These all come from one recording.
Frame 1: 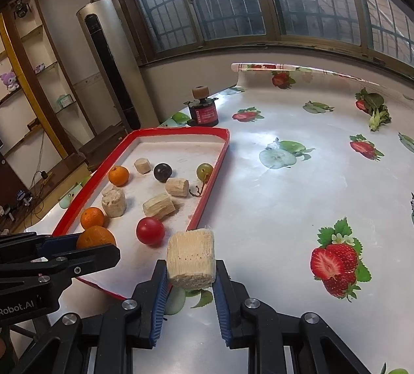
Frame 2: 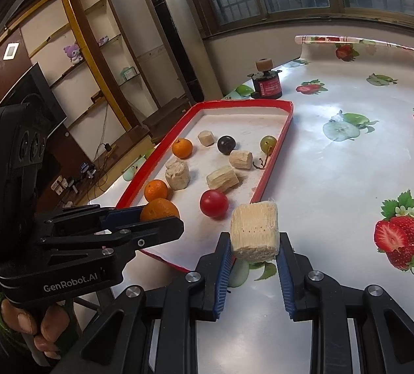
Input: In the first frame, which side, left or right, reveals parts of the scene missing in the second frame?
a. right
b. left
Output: a. right
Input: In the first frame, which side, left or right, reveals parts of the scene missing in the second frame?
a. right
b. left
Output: a. right
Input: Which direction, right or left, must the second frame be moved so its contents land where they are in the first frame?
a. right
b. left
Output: b. left
